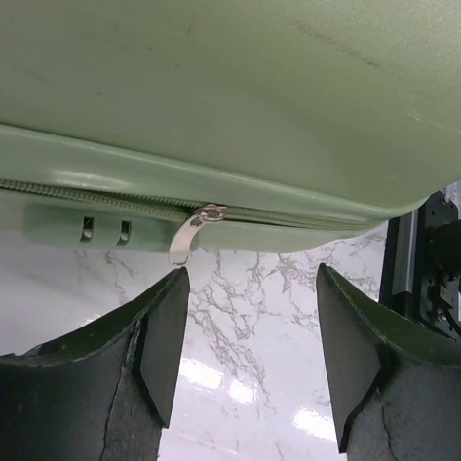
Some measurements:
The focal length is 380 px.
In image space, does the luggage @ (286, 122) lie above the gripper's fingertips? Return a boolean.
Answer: True.
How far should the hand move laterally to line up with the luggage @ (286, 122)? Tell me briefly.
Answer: Maybe 1.2 cm to the right.
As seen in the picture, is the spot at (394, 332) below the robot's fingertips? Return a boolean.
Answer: True.
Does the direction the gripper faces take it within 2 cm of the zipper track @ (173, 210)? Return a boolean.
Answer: false
